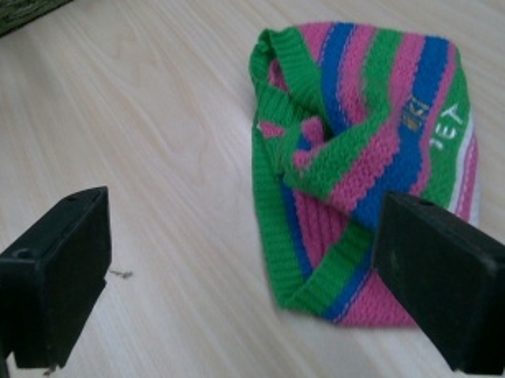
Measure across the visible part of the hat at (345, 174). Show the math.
True size ≈ 12.2 cm
Opposite edges: (252, 177), (475, 171)
Size in the image = √((475 − 252)² + (177 − 171)²) = 223 px
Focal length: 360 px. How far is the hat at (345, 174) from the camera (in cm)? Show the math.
Distance from the camera = focal length × true size / size in the image = 360 × 12.2 / 223 = 19.7 cm
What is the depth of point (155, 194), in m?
0.235
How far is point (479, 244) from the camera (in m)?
0.067
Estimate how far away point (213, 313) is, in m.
0.194
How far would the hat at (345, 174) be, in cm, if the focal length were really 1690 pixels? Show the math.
Distance from the camera = focal length × true size / size in the image = 1690 × 12.2 / 223 = 92.5 cm
